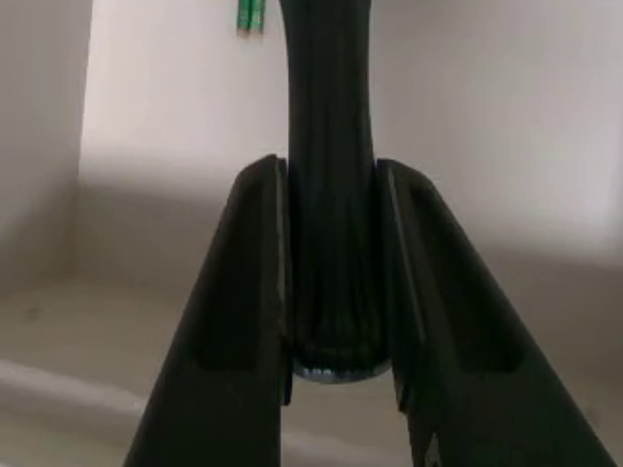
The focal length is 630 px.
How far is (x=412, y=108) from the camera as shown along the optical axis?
1.159 ft

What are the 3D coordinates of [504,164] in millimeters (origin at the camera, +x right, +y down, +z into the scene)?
(107, -39, 350)

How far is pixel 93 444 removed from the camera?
0.237 metres

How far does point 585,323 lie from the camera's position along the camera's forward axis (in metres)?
0.350

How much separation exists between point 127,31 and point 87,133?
0.218 feet

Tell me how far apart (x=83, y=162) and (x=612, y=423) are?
315mm

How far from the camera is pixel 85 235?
38.2cm

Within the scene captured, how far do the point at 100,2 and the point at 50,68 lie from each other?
56mm

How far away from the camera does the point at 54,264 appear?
363 millimetres

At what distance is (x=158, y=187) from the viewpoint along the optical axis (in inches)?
14.61

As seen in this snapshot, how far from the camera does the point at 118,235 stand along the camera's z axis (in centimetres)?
38.0

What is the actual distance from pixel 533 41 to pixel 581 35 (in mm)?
24

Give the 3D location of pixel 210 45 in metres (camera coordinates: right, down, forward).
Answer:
(-0.058, -0.108, 0.352)

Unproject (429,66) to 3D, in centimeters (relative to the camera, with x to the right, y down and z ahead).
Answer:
(6.5, -9.3, 34.6)

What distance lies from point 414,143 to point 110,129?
0.593 ft

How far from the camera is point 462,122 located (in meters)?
0.350

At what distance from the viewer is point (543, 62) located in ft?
1.105

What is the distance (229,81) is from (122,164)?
8.4 centimetres
